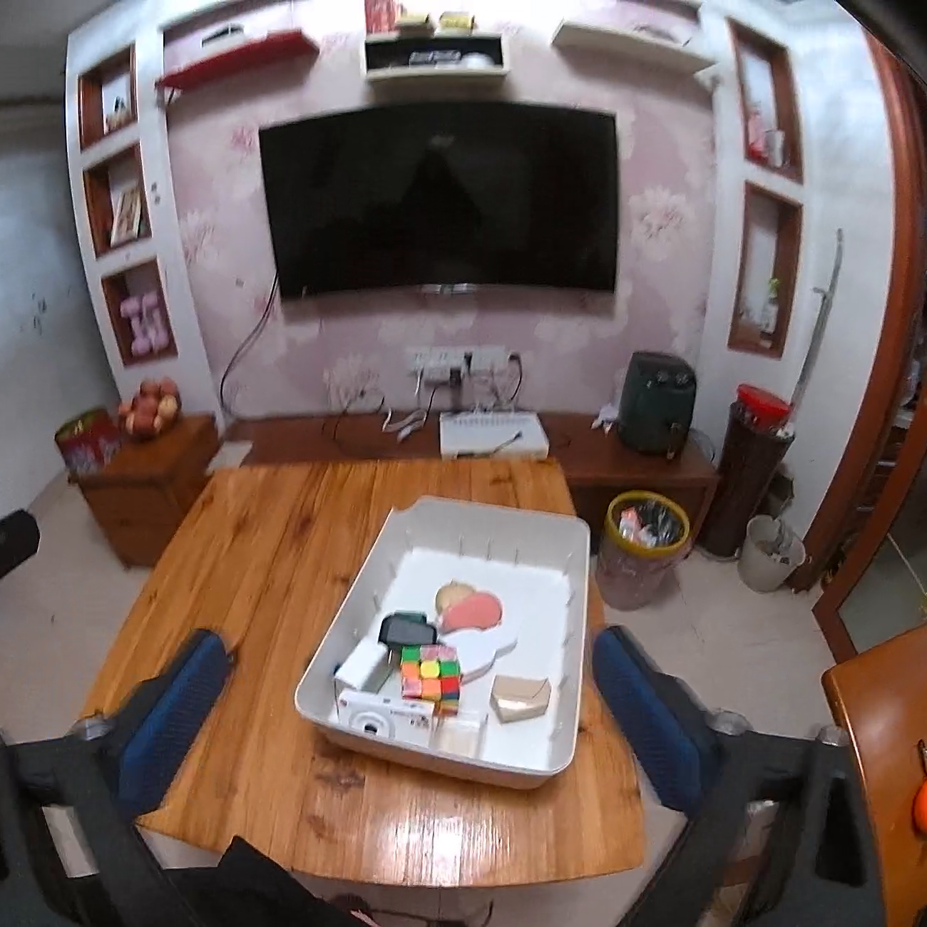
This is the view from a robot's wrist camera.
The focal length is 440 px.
The colourful puzzle cube has a width of 6 centimetres.
Measured in 3D, the distance from the white tray at (529, 558) to the colourful puzzle cube at (430, 671) is 22 centimetres.
